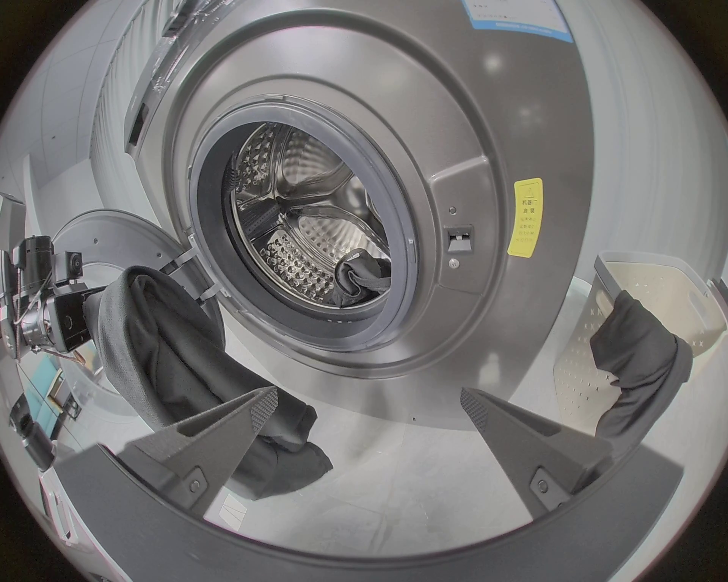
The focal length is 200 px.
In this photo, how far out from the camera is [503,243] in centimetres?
12.5

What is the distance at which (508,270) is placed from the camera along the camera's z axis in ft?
0.44

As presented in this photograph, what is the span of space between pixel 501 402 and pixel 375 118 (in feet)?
0.59

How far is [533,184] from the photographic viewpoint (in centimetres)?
9.2

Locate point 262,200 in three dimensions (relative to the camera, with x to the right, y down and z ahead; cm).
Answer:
(-28.1, -24.8, 47.9)

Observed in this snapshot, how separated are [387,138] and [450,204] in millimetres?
64

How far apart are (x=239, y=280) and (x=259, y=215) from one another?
21.9 cm

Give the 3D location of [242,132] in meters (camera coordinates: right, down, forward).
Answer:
(-0.139, -0.178, 0.162)

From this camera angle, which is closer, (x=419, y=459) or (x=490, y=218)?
(x=490, y=218)

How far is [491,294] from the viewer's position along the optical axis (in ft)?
0.51

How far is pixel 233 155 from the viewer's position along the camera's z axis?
207mm

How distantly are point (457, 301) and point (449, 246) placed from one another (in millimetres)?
57

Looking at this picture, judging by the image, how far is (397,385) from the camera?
31.2 centimetres

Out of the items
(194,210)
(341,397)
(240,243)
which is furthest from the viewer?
(341,397)

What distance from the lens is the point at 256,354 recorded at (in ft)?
1.56

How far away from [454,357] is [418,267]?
0.13 m

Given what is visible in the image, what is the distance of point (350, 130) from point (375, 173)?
0.119 feet

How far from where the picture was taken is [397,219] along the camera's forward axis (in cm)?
14.5

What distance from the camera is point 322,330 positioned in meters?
0.33

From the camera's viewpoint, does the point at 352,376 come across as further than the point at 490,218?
Yes

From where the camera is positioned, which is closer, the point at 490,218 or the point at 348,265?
the point at 490,218

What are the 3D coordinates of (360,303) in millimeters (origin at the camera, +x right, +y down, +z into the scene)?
(-8, 24, 338)

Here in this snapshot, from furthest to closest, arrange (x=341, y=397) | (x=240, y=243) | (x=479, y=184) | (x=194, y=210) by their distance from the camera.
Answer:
(x=341, y=397) → (x=240, y=243) → (x=194, y=210) → (x=479, y=184)
